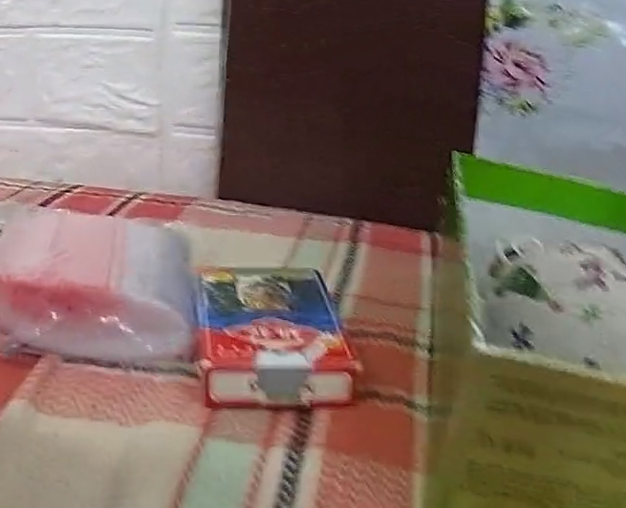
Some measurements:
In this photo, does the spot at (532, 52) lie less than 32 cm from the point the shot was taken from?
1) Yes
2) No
2)
